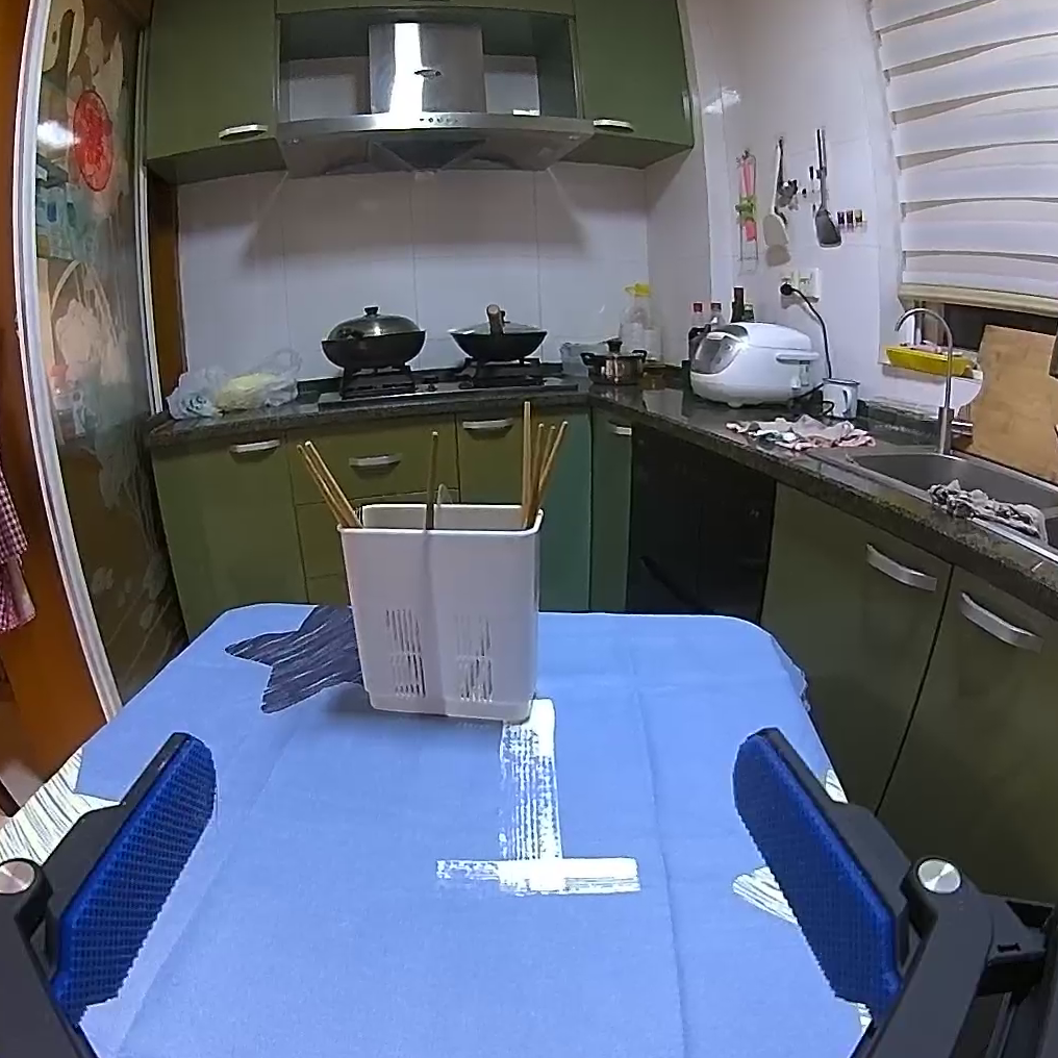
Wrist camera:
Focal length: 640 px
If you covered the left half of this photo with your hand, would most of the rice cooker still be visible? yes
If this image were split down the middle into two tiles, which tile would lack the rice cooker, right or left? left
